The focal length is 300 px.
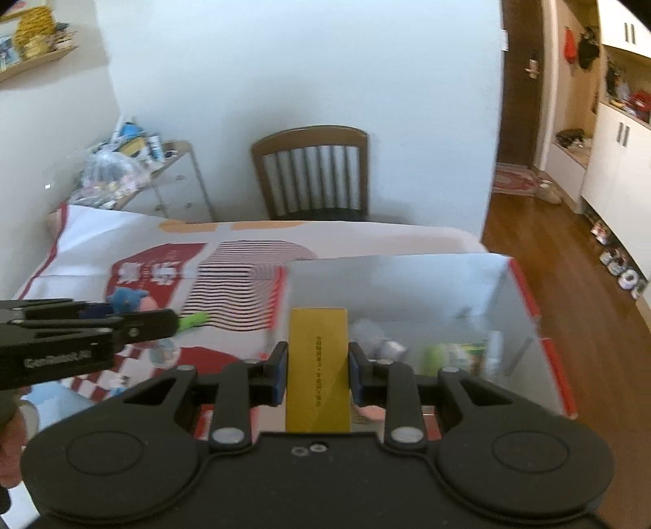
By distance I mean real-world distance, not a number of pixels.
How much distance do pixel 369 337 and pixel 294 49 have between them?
104.9 centimetres

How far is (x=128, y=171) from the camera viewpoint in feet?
2.793

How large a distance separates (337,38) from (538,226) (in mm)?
1839

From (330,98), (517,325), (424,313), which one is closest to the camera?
(517,325)

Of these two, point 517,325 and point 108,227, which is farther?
point 108,227

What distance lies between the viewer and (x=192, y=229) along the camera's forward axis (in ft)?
2.153

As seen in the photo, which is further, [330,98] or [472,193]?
[472,193]

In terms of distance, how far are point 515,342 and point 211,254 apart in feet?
1.741

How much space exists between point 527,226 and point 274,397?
7.456ft

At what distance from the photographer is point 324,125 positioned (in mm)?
1049

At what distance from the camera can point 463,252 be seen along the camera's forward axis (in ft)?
1.604

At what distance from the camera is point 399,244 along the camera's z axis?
523 mm

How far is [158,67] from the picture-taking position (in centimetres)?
92.3

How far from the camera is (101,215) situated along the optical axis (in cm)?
71.7

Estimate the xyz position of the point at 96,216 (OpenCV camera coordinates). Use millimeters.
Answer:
(-664, -184, 714)

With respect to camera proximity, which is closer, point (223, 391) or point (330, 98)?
point (223, 391)

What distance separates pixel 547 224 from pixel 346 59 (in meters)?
1.856

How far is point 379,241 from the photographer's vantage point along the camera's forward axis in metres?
0.535

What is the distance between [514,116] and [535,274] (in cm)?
165.3

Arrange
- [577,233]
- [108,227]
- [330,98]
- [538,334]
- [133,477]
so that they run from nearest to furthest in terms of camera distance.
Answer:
[133,477] → [538,334] → [108,227] → [330,98] → [577,233]

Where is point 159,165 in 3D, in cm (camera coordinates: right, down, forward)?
(-62.1, -43.8, 100.5)

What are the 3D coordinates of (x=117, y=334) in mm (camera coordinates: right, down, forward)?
(-96, 27, 119)

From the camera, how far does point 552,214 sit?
182.9cm
